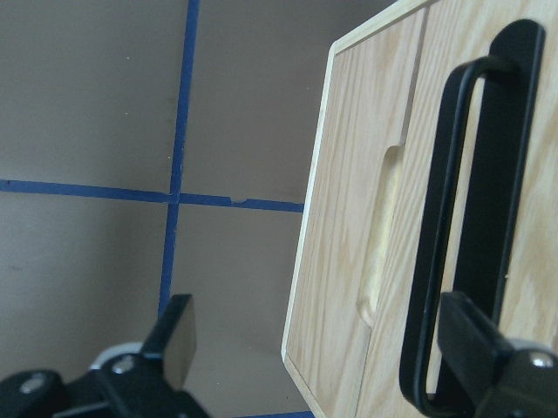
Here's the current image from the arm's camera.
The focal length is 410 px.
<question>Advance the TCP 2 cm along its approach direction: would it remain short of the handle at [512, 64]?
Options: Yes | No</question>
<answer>Yes</answer>
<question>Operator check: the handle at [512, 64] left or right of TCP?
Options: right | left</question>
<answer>right</answer>
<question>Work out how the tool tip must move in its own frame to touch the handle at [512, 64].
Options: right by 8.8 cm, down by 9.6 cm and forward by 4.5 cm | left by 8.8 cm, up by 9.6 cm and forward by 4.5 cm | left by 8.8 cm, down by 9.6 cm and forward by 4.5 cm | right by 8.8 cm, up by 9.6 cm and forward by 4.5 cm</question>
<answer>right by 8.8 cm, up by 9.6 cm and forward by 4.5 cm</answer>
